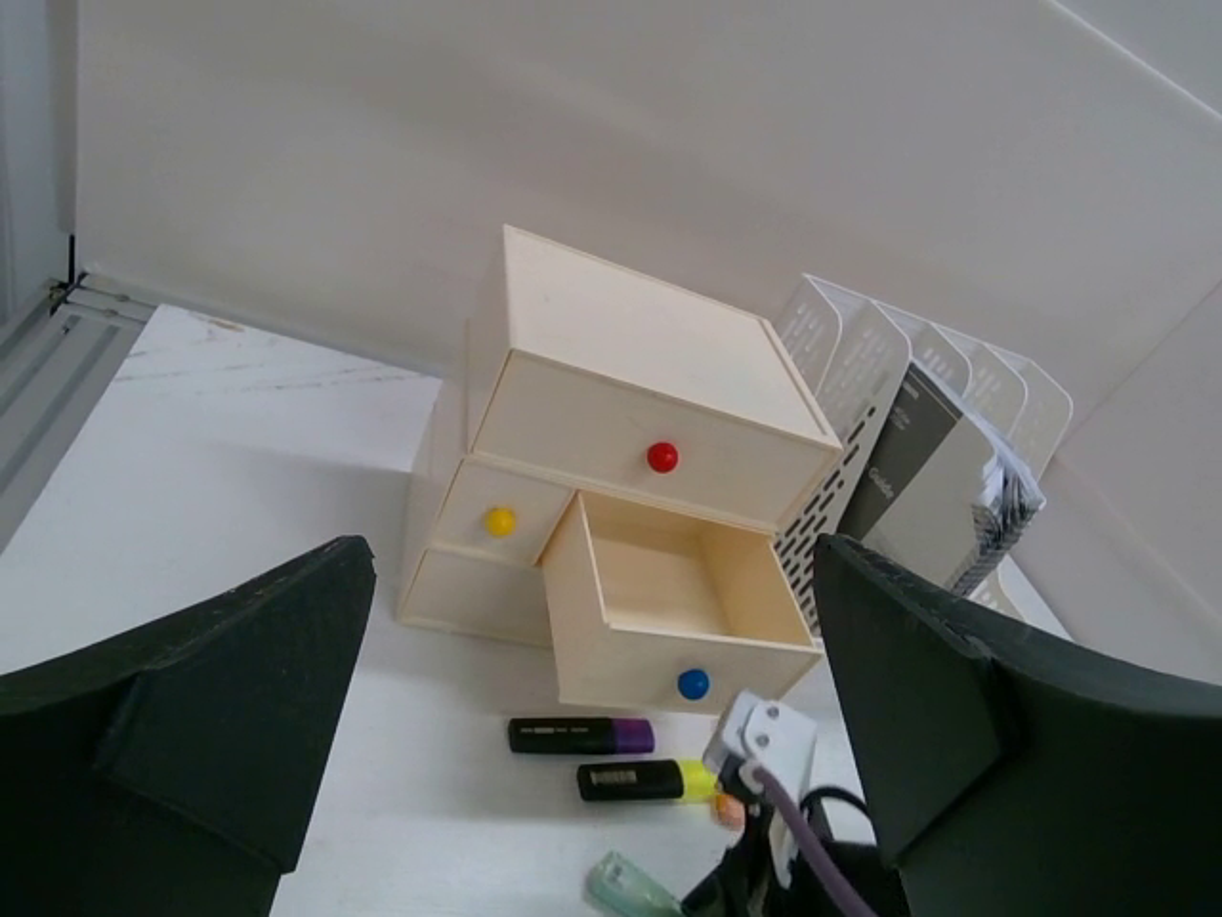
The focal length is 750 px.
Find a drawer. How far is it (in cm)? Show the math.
Location: (659, 593)
Edges: (546, 596), (798, 611)
Span in pixels = √((798 - 546)² + (611 - 596)²) = 252 px
Actual span ≈ 16.5 cm
Distance = focal length × actual span / span in pixels = 750 × 16.5 / 252 = 49.1 cm
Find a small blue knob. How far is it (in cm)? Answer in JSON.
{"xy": [694, 682], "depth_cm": 44.0}
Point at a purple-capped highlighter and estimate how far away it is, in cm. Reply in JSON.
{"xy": [569, 734], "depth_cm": 50.5}
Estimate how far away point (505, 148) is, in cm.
67.0
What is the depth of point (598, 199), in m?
0.714
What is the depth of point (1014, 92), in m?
0.703
